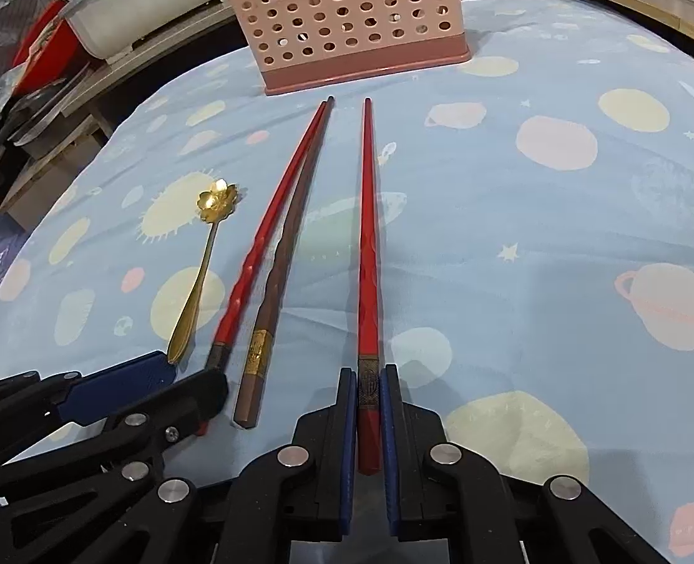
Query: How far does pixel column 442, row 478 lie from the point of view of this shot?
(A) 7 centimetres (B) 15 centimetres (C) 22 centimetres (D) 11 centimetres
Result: (A)
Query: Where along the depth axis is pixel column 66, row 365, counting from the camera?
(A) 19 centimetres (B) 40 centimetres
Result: (A)
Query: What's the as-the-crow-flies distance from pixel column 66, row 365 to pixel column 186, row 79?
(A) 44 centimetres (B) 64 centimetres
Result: (A)
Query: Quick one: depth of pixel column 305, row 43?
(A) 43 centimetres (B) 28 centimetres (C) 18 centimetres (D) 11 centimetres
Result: (B)
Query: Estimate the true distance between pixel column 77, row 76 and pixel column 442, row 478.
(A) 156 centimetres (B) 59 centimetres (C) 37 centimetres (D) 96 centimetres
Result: (D)
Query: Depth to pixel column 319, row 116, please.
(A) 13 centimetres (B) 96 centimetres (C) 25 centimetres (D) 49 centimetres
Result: (C)
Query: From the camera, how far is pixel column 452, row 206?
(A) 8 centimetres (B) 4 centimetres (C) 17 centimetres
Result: (C)
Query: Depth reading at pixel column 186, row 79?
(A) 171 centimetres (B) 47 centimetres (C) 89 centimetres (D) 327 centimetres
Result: (B)
